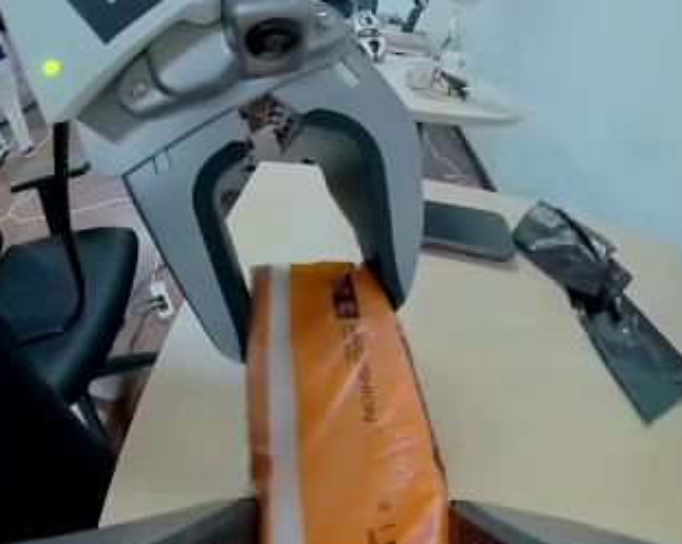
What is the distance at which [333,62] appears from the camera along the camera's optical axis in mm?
125

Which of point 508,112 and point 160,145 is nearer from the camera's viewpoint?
point 160,145

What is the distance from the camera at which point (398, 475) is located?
8.9cm

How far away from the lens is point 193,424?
0.596ft

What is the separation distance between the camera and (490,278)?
0.987 ft

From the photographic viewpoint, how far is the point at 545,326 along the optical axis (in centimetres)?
26.1

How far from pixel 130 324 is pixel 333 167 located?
3.994ft

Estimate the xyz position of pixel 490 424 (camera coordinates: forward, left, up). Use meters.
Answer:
(0.192, -0.102, -0.101)

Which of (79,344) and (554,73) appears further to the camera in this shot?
(554,73)

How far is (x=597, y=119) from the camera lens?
1035 mm

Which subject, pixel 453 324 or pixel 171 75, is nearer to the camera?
pixel 171 75

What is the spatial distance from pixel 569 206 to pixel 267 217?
132.4 cm

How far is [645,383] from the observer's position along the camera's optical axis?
21.8cm

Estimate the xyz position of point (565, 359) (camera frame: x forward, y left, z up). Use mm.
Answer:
(237, -190, -67)

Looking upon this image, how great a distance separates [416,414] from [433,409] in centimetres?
10.9

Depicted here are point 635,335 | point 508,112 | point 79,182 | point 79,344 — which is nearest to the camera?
point 635,335

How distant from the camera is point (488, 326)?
10.13 inches

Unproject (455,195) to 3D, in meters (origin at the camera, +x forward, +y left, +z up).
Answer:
(0.405, -0.142, 0.099)

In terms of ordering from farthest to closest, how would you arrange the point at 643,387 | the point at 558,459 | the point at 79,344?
the point at 79,344
the point at 643,387
the point at 558,459

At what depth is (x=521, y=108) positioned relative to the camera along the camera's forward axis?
92.4 centimetres

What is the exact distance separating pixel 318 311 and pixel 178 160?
81mm

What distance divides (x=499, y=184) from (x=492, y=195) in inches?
67.16

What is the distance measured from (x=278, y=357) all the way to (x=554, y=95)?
1.812 m
